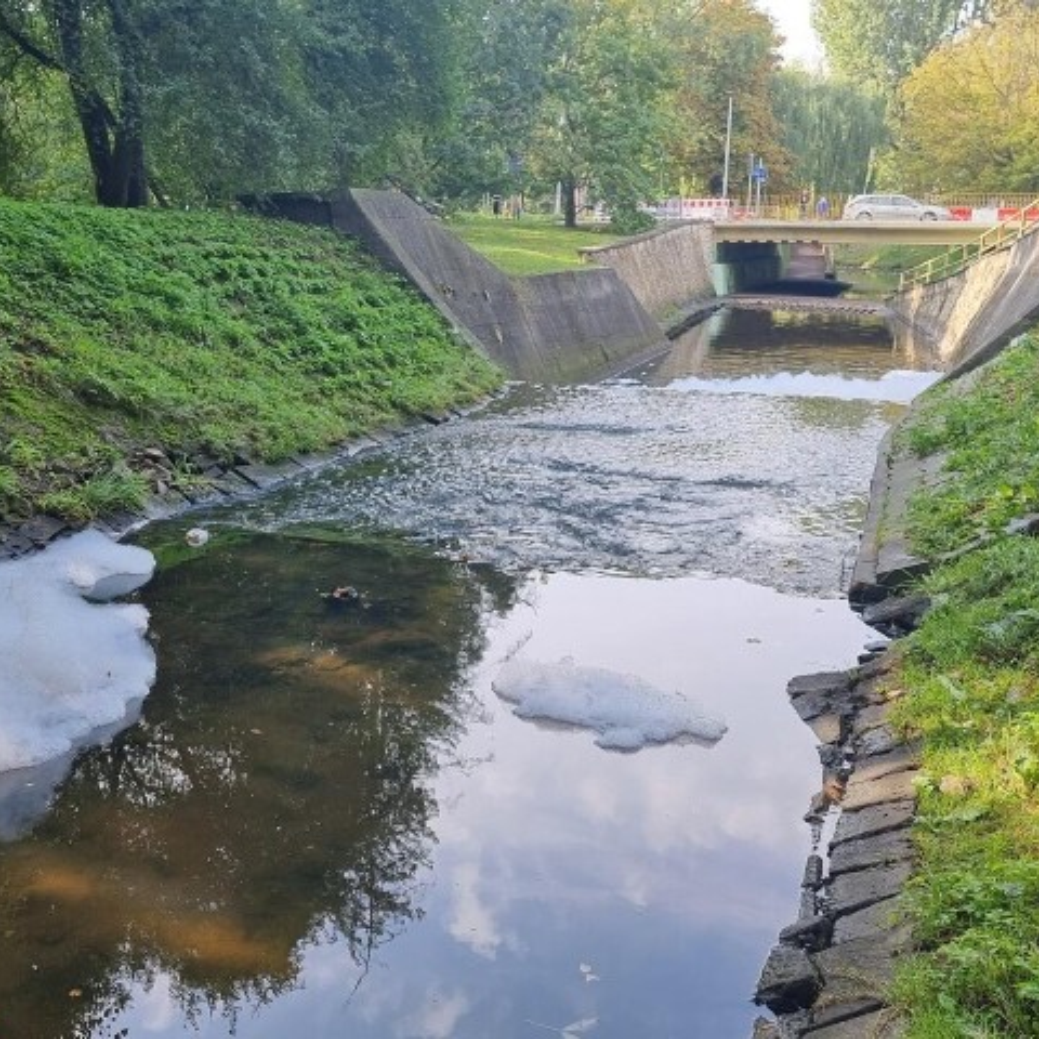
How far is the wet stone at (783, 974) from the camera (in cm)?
484.8
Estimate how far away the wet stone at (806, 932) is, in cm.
514.5
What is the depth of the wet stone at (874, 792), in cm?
600.0
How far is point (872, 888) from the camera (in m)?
5.094
